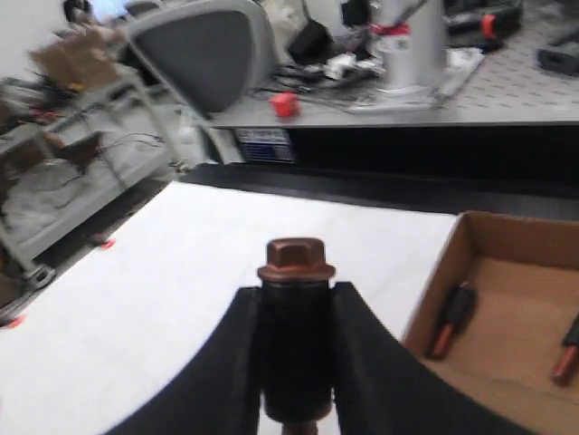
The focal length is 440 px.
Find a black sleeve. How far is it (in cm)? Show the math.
Position in the image: (294, 348)
Edges: (261, 336), (331, 336)
Apparent size = 331 - 261 = 70 px
Actual size ~ 1.7 cm
Depth = focal length * actual size / apparent size = 440 * 1.7 / 70 = 10.7 cm
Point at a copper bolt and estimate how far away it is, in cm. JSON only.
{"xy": [296, 256], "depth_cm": 10.7}
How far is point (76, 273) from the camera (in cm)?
58.2
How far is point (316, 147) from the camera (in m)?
0.649
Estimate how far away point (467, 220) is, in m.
0.407
